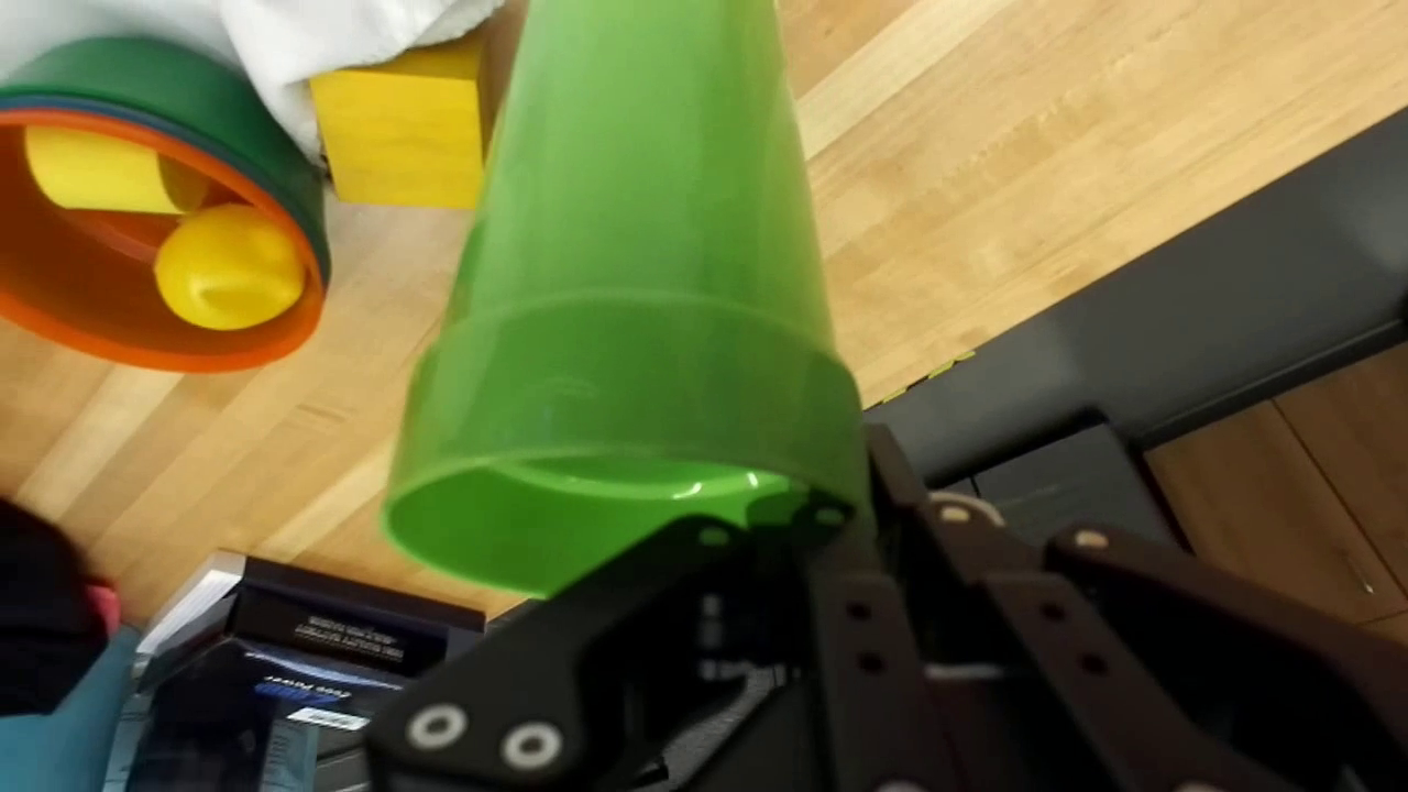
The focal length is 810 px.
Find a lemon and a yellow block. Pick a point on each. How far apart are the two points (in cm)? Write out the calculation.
Lemon: pixel (229, 267), depth ≈ 28.7 cm
Yellow block: pixel (402, 138), depth ≈ 26.7 cm
Gap across the image ≈ 8.0 cm
Depth gap = 28.7 − 26.7 = 2.0 cm
Straight-line distance = √(gap across the image² + depth gap²) = √(8.0² + 2.0²) = 8.2 cm
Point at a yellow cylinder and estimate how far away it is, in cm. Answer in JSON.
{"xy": [105, 172], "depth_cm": 25.2}
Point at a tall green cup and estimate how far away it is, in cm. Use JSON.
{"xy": [638, 275], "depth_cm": 12.5}
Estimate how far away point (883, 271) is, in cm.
41.5
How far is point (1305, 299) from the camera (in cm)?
199.3
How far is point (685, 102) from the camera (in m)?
0.151
